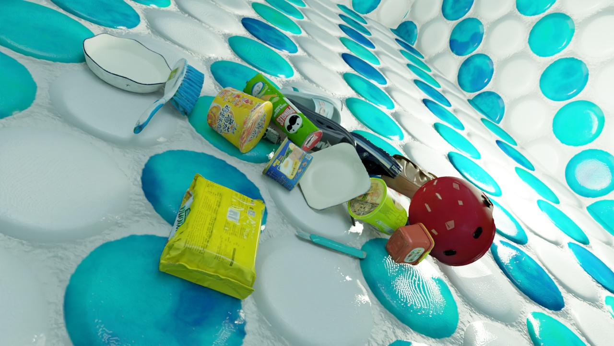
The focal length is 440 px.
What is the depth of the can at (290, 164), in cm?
104.2
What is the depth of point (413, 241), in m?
1.00
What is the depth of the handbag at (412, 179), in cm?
132.8
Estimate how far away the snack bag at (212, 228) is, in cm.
77.7
